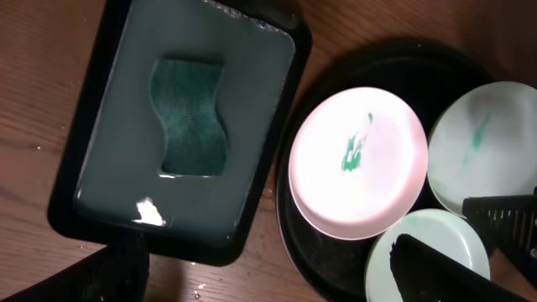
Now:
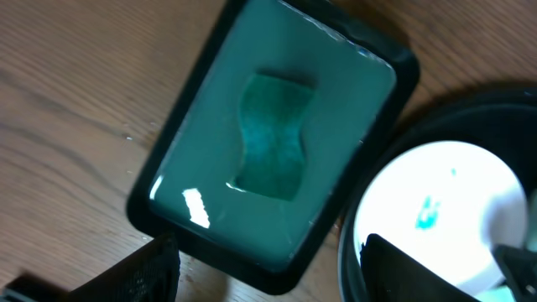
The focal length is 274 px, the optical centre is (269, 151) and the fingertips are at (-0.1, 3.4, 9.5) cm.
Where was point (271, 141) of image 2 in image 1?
[189, 123]
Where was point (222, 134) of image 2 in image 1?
[140, 125]
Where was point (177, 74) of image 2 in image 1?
[77, 72]
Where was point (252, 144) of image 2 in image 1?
[172, 129]
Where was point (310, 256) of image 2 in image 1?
[249, 223]
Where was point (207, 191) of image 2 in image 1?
[138, 184]
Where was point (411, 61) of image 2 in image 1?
[302, 27]
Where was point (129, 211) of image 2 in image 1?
[51, 222]
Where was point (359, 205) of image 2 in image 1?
[289, 166]
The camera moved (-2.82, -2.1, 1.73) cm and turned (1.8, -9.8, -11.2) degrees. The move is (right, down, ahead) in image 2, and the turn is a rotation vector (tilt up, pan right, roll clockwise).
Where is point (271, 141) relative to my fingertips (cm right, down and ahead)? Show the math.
Same point in image 1: (189, 123)
Lens distortion: small
Corrected for the turn = (189, 123) rotated by (-1.8, 9.8, 11.2) degrees = (244, 122)
Parallax in x = 244 - 271 = -27 px
Pixels from centre = 244 - 269 = -25 px
Depth = (focal length * move right - pixels from centre * move ahead) / parallax = (274 * (-2.82) - (-25) * 1.73) / (-27) = (-772.68 - (-43.25)) / (-27) = -729.43 / (-27) = 27.0 cm
Right of the camera = (x - centre x) * depth / focal length = (271 - 269) * 27.0 / 274 = 0.2 cm
Down from the camera = (y - centre y) * depth / focal length = (141 - 151) * 27.0 / 274 = -1.0 cm
Offset = (right, down, depth) - fingertips = (0.2, -1.0, 27.0) - (-0.1, 3.4, 9.5) = (0.3, -4.4, 17.5) cm
Between the fingers? no
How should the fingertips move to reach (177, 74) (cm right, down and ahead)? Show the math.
Same point in image 1: (77, 72)
Lens distortion: small, but the parallax is too slight for a reliable depth
Depth by eye ~ 27.8 cm
Right of the camera = (x - centre x) * depth / focal length = (177 - 269) * 27.8 / 274 = -9.3 cm
Down from the camera = (y - centre y) * depth / focal length = (74 - 151) * 27.8 / 274 = -7.8 cm
Offset = (right, down, depth) - fingertips = (-9.3, -7.8, 27.8) - (-0.1, 3.4, 9.5) = (-9.2, -11.2, 18.3) cm
Between the fingers? no
